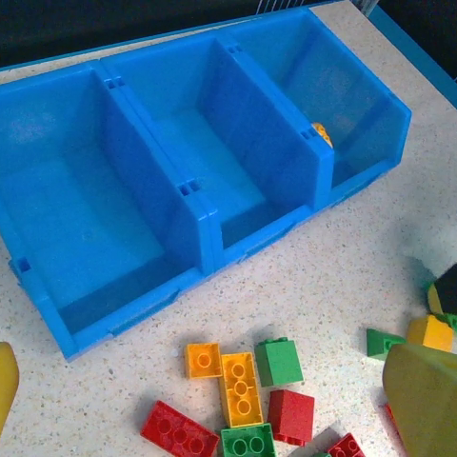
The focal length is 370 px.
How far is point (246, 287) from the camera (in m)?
0.42
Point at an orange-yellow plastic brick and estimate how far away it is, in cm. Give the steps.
Location: (241, 400)
Opposite edges: (220, 393), (257, 387)
Size in the image = sqrt((257 - 220)**2 + (393 - 387)**2) = 37 px
Real size ~ 3.7 cm
Depth = focal length * real size / size in the image = 370 * 3.7 / 37 = 37.0 cm
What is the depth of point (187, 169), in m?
0.33
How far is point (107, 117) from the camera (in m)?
0.39
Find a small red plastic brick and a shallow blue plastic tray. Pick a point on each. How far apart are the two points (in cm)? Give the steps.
Small red plastic brick: pixel (291, 408), depth ~ 33.9 cm
Shallow blue plastic tray: pixel (134, 171), depth ~ 39.2 cm
Difference in the image plane ~ 27.3 cm
Depth difference = 39.2 - 33.9 = 5.3 cm
Total distance = sqrt(difference in the image plane**2 + depth difference**2) = sqrt(27.3**2 + 5.3**2) = 27.8 cm
